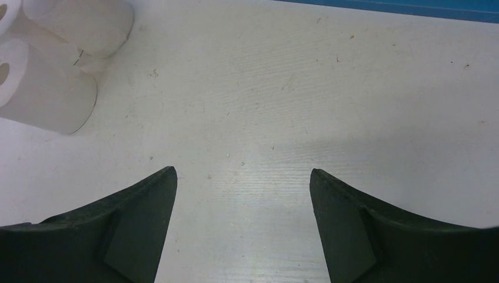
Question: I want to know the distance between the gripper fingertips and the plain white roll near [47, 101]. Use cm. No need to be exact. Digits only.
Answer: 35

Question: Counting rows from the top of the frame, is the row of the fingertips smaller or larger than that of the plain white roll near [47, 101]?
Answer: larger

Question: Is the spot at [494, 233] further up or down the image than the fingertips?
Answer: down

